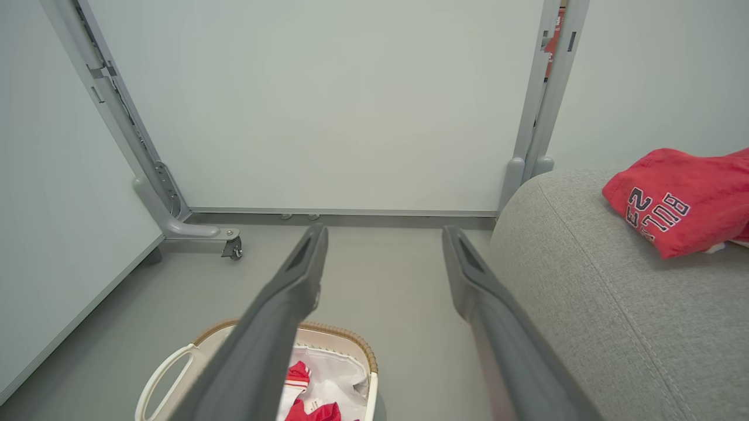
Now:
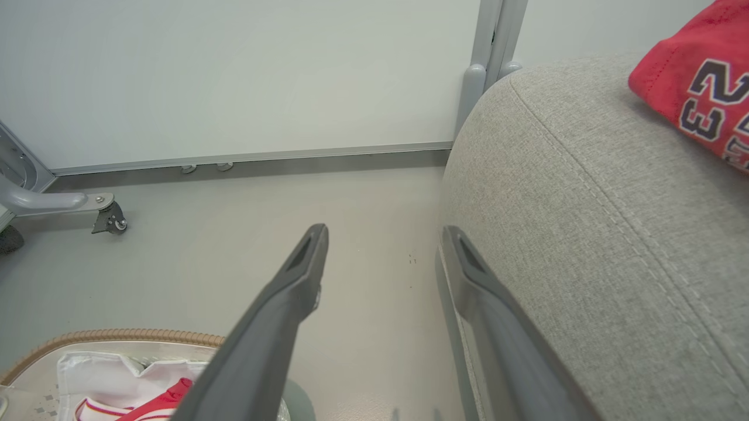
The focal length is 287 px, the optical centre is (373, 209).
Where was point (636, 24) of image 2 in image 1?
[646, 132]
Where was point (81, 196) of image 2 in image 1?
[216, 229]
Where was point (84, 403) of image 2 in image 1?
hidden
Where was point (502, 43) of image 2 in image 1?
[538, 143]
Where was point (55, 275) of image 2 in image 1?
[188, 285]
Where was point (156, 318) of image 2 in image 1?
hidden
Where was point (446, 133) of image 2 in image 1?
[491, 204]
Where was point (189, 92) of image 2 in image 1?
[307, 164]
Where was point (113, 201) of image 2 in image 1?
[238, 235]
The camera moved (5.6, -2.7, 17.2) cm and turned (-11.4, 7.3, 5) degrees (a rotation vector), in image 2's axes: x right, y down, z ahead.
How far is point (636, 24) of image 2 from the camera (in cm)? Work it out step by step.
Same point in image 1: (646, 132)
Lens distortion: too large to triangulate
Depth: about 46.5 cm
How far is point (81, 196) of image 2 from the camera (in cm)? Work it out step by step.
Same point in image 1: (216, 229)
Lens distortion: too large to triangulate
Depth: about 54.7 cm
